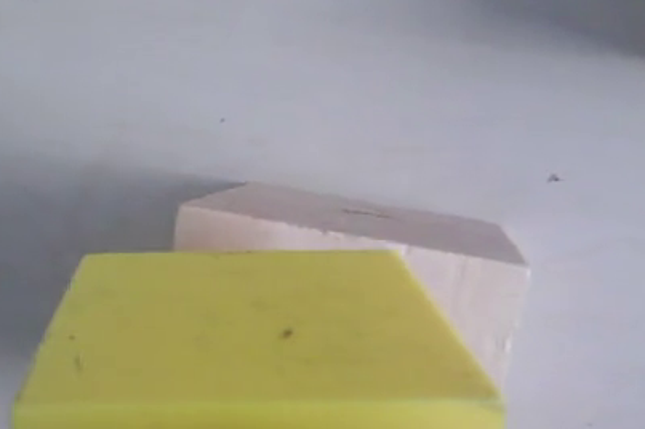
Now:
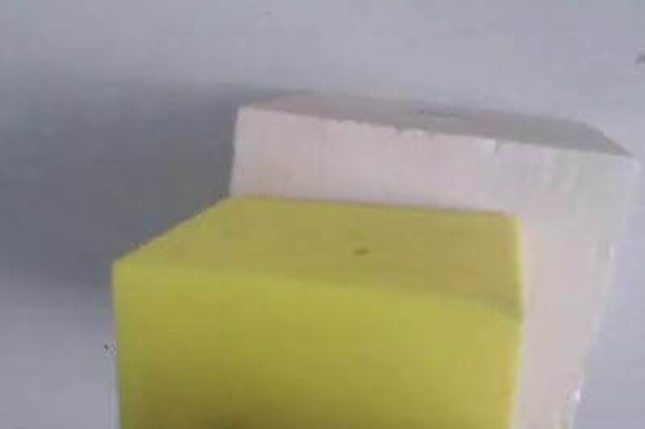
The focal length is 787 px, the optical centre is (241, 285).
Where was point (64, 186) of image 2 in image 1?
[10, 259]
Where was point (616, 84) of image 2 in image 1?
[521, 191]
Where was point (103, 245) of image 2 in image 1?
[45, 317]
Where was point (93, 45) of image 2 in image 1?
[46, 129]
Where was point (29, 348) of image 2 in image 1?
out of view
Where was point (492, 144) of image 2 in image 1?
[404, 249]
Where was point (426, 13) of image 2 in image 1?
[354, 119]
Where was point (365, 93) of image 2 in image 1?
[299, 187]
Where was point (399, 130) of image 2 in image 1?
[323, 231]
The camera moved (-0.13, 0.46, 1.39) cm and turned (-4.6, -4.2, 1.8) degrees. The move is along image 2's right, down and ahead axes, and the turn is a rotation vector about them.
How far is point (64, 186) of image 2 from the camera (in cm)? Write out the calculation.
Same point in image 1: (10, 259)
Lens distortion: small
Without the rotation = (10, 259) rotated by (4.6, 4.2, -1.8) degrees = (69, 203)
Parallax in y = 203 - 186 = 17 px
Pixels from centre = 203 - 285 = -82 px
Depth = (focal length · move down - pixels from centre · move ahead) / parallax = (787 · 0.46 - (-82) · 1.39) / 17 = (362.02 - (-113.98)) / 17 = 476 / 17 = 28.0 cm
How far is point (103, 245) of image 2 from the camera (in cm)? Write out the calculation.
Same point in image 1: (45, 317)
Lens distortion: small
Without the rotation = (45, 317) rotated by (4.6, 4.2, -1.8) degrees = (105, 259)
Parallax in y = 259 - 245 = 14 px
Pixels from centre = 259 - 285 = -26 px
Depth = (focal length · move down - pixels from centre · move ahead) / parallax = (787 · 0.46 - (-26) · 1.39) / 14 = (362.02 - (-36.14)) / 14 = 398.16 / 14 = 28.4 cm
